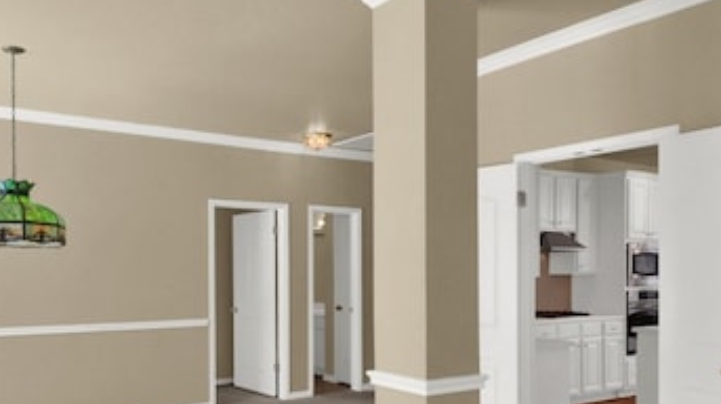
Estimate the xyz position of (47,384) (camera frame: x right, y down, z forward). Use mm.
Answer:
(-2584, 1498, 5480)

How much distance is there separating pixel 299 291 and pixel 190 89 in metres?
2.91

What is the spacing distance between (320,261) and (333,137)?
211cm

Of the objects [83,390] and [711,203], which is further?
[83,390]

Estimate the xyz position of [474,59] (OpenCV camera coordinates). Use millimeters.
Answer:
(495, -635, 3377)

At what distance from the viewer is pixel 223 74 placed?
4795 millimetres

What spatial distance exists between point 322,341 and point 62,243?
15.6 ft

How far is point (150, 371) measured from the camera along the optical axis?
610 cm

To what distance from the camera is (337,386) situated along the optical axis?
7907mm

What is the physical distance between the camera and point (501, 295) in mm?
4370

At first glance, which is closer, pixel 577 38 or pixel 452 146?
pixel 452 146

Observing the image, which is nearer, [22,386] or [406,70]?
[406,70]

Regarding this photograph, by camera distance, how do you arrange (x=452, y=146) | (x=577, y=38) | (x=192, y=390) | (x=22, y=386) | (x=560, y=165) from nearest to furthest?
1. (x=452, y=146)
2. (x=577, y=38)
3. (x=22, y=386)
4. (x=192, y=390)
5. (x=560, y=165)

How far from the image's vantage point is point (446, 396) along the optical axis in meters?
3.13

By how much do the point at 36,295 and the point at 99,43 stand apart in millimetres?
2513

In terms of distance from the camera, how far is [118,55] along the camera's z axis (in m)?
4.29

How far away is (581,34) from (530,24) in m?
0.29

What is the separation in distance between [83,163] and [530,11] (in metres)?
3.87

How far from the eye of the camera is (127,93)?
5.16m

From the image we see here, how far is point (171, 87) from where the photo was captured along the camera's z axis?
5.05 metres

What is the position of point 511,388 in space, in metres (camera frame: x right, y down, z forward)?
(0.88, 1.11, 4.30)

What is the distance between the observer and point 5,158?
214 inches

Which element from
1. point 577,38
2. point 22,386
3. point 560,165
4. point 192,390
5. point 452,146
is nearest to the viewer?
point 452,146
